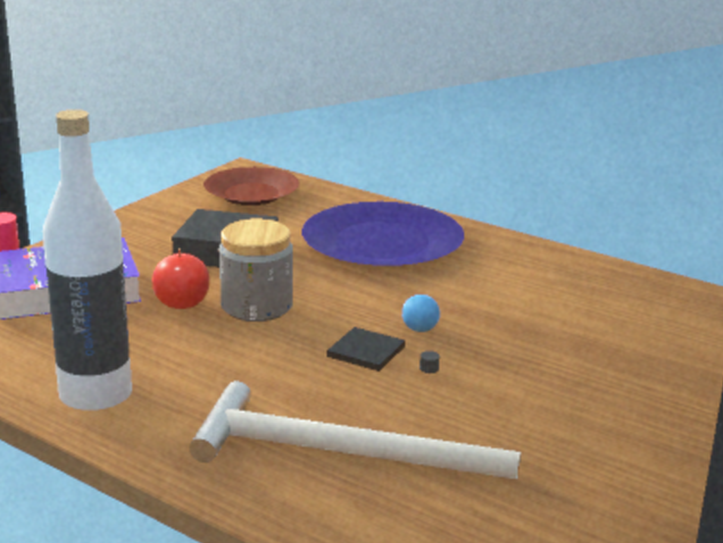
Q: If you measured straight from the plate at (250,184) to the bottle at (86,279) with a ruler, what would you get? I need it in feet. Round it.
A: 2 feet or so.
Q: Find the distance between the jar at (256,270) and the camera. I need it in feet. Round it.
A: It's 4 feet away.
Q: Pixel (224,218) from the cylinder at (2,233), distance? I need it in feet. Round it.
A: Around 1 foot, point to point.
Q: If you measured from the camera, would the cylinder at (2,233) or the plate at (250,184) be closer?
A: Going with the cylinder.
Q: I'm trying to tell which is farther from the camera, the bottle at (86,279) or pixel (224,218).
A: Pixel (224,218) is further.
